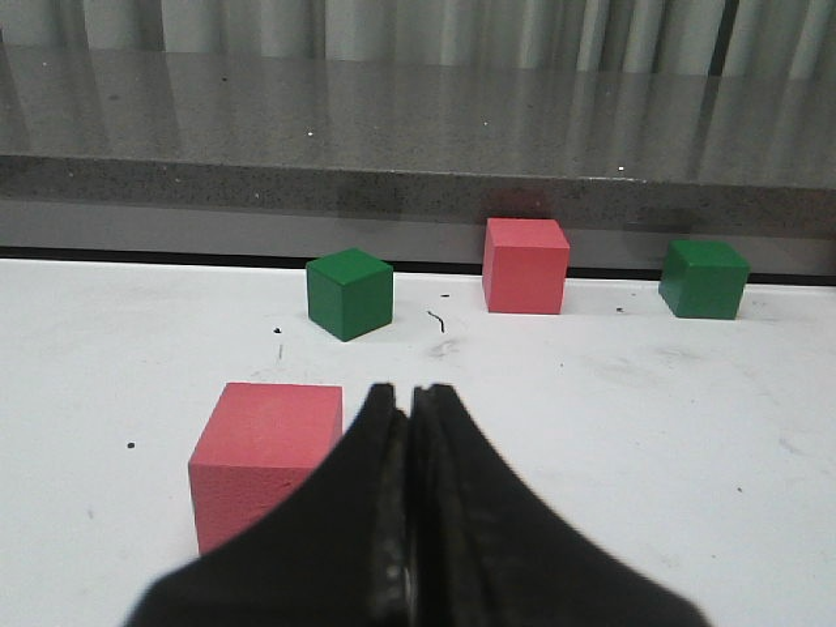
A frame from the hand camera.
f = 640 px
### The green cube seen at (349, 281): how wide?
6.6 centimeters

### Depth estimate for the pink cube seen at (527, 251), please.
50.6 centimeters

